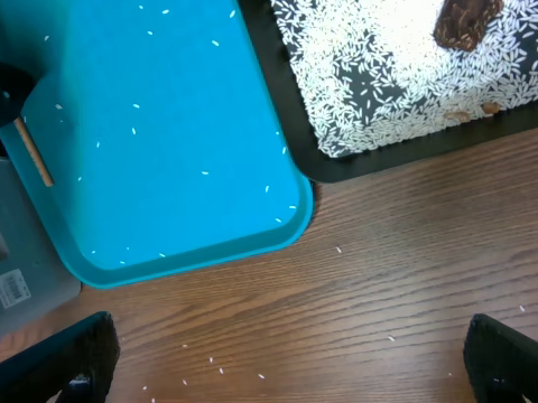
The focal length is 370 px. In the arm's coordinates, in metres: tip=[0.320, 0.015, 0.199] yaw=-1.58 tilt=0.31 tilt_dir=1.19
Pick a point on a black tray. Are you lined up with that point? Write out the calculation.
Black tray: pixel (360, 169)
Spot straight below the gripper: (364, 170)
Gap right in the picture ~ -0.004 m
Gap up in the picture ~ 0.000 m
Picture right, in the arm's axes = (cos(yaw), sin(yaw)) = (cos(-1.58), sin(-1.58)) = (-0.009, -1.000)
Picture up, in the arm's axes = (-sin(yaw), cos(yaw)) = (1.000, -0.009)
Move = gap right * picture right + gap up * picture up = -0.004 * (-0.009, -1.000) + 0.000 * (1.000, -0.009) = (0.000, 0.004) m
Goal = tip + move = (0.320, 0.015) + (0.000, 0.004) = (0.320, 0.019) m
Distance to move = sqrt(0.000**2 + 0.004**2) = 0.004 m
Lined up (within 0.02 m)? 0.004 < 0.02, so yes
